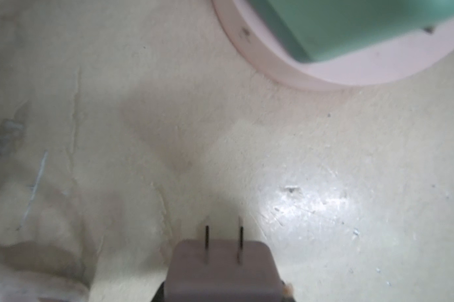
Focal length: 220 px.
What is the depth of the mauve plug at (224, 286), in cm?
7.5
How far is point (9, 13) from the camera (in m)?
0.09
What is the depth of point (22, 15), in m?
0.09
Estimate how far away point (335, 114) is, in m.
0.10
